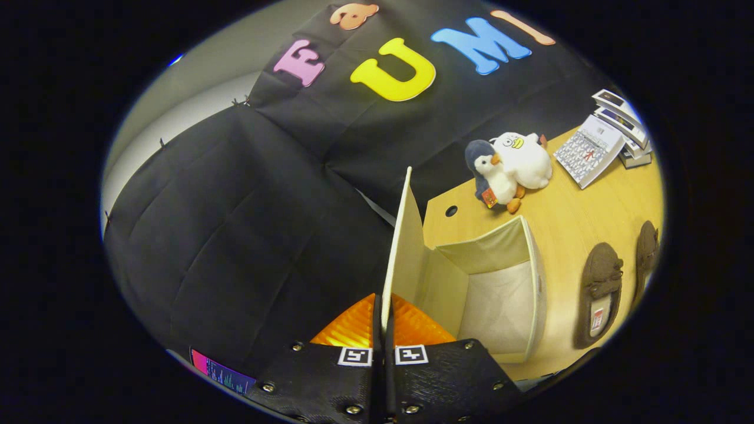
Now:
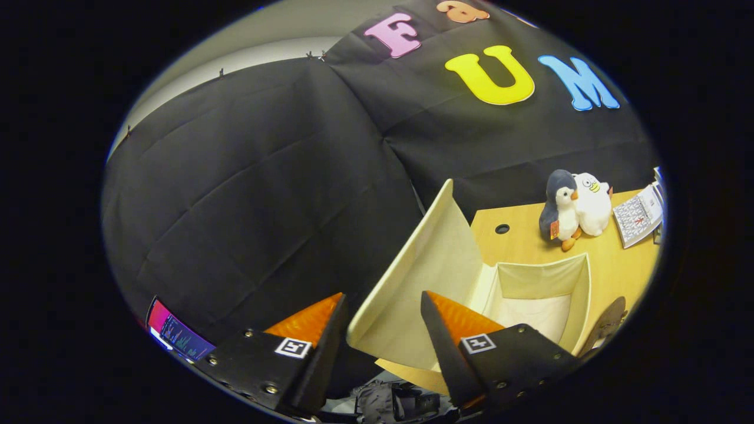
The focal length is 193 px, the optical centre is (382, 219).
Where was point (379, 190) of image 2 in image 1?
[335, 212]
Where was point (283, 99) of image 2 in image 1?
[225, 158]
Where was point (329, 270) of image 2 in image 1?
[317, 292]
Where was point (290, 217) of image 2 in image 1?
[267, 258]
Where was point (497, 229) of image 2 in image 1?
[447, 213]
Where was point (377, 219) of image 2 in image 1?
[343, 238]
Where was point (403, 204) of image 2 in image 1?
[363, 218]
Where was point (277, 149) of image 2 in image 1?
[236, 204]
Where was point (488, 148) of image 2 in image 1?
[415, 142]
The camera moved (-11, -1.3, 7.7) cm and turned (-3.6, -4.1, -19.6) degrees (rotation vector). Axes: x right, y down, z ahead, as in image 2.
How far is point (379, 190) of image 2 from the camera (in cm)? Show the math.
Match in image 1: (335, 212)
Lens distortion: small
Corrected for the turn = (335, 212) rotated by (3.6, 4.1, 19.6) degrees = (356, 187)
Shift in x = 356 − 379 = -23 px
Pixels from centre = 356 − 382 = -26 px
Depth = (focal length × move right − pixels from centre × move ahead) / shift = (193 × (-11) − (-26) × 7.7) / (-23) = (-2123 − (-200.2)) / (-23) = -1922.8 / (-23) = 83.6 cm
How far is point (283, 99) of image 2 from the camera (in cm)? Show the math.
Match in image 1: (225, 158)
Lens distortion: too large to triangulate
Depth by eye ≈ 53.3 cm
